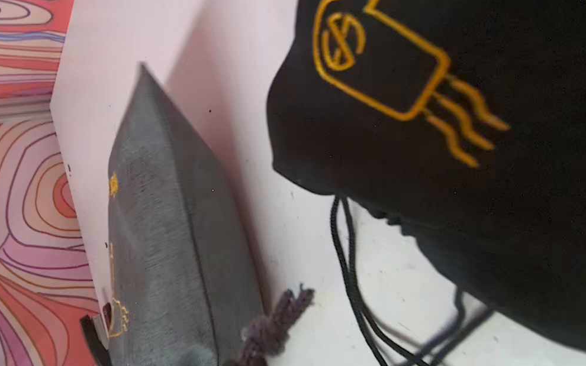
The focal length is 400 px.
The estimated depth of point (x=534, y=39) from the camera is 88 millimeters.
Point (x=383, y=142) lies at a distance from point (x=208, y=205) of about 163 millimeters.
Along the camera's viewing axis, point (x=208, y=205) is 258 millimeters out.
Comparing point (x=226, y=91) with point (x=83, y=348), the object at greater depth is point (x=83, y=348).
In camera coordinates, point (x=559, y=59) has a depth of 86 millimeters.
